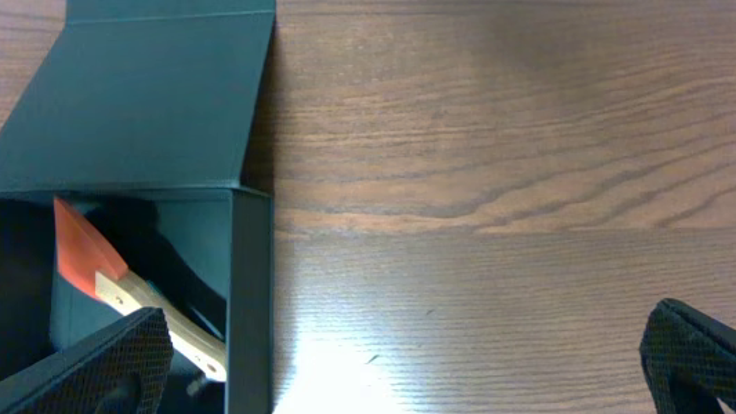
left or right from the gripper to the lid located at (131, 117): left
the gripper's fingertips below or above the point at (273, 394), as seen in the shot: above
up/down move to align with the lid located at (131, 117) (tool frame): down: 2.8 cm
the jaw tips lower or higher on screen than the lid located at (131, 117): lower
